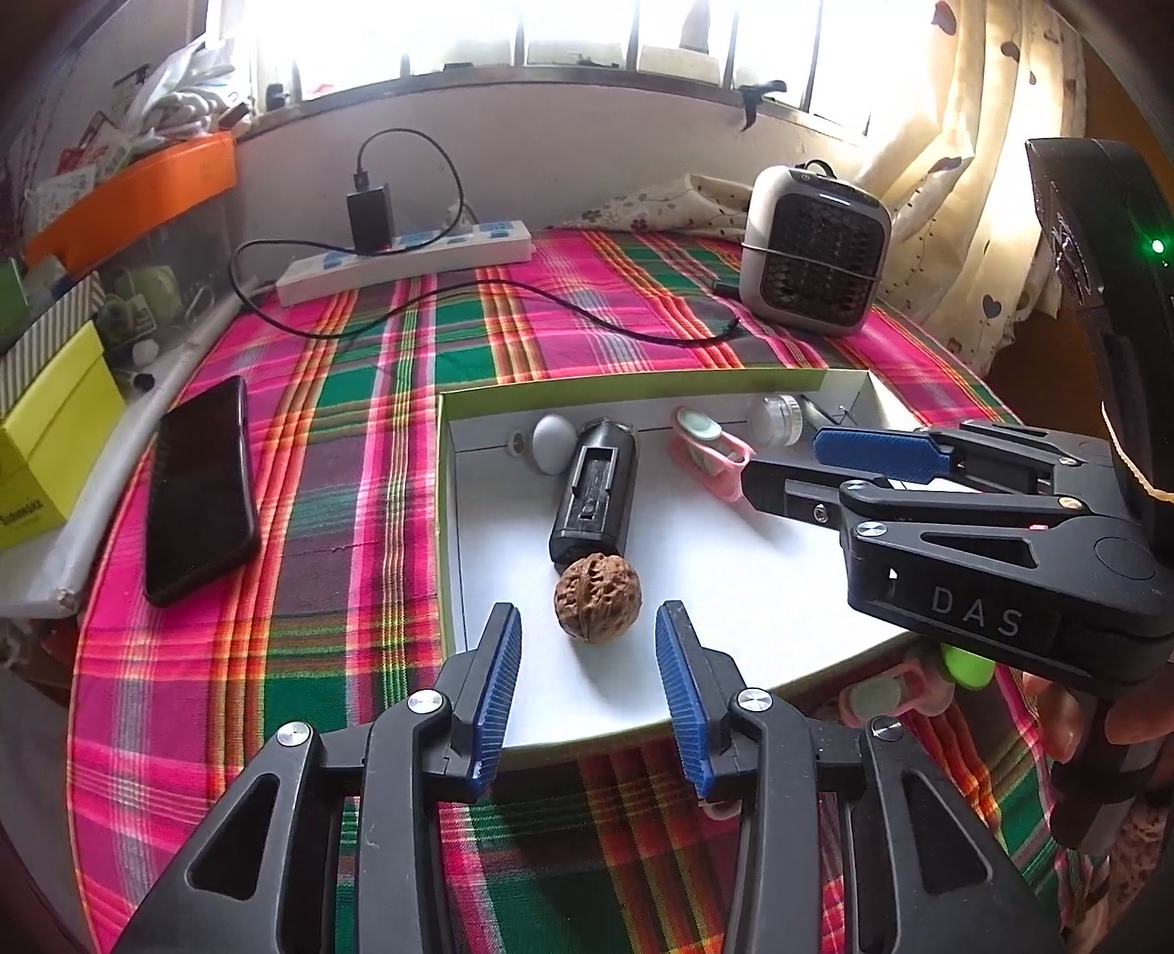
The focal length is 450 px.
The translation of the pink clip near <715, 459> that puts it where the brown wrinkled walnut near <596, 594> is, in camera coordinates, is 0.052 m left, 0.046 m down and 0.050 m back.
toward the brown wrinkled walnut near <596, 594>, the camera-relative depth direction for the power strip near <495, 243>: closer
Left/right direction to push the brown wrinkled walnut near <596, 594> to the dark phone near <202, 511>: left.
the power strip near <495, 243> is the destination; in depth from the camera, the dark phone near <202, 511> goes farther
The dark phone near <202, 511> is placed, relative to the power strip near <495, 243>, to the left in this shot.
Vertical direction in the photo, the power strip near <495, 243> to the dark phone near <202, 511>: down.
